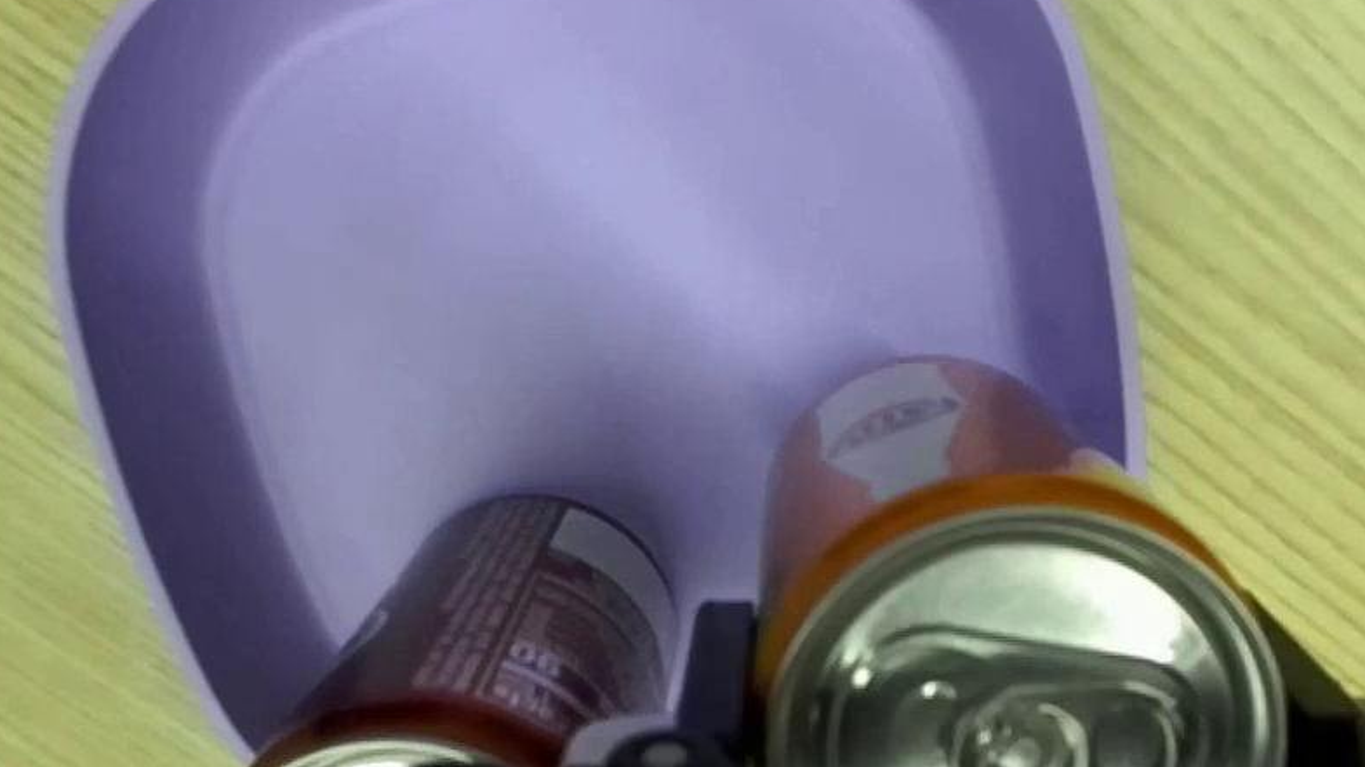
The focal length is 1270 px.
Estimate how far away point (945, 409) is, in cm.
17.3
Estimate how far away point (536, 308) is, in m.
0.248
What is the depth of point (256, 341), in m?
0.250
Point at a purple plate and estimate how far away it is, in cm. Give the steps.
Position in the image: (524, 185)
Edge pixels: (80, 391), (1084, 69)
Size in pixels = √((1084 - 80)² + (391 - 69)²) = 1054 px
Physical size ≈ 18.1 cm
Depth = focal length · physical size / size in pixels = 1270 · 18.1 / 1054 = 21.8 cm
